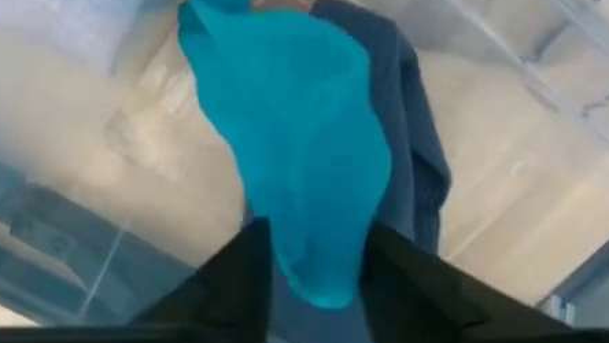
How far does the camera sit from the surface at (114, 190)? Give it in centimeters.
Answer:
about 25.3 centimeters
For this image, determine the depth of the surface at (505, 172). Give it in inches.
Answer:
about 9.9 inches
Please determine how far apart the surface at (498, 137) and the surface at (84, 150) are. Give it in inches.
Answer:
about 8.9 inches
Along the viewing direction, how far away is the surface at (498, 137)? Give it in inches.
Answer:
about 9.5 inches
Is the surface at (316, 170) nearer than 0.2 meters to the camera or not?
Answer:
yes
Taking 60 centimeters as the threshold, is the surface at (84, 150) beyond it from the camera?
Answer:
no
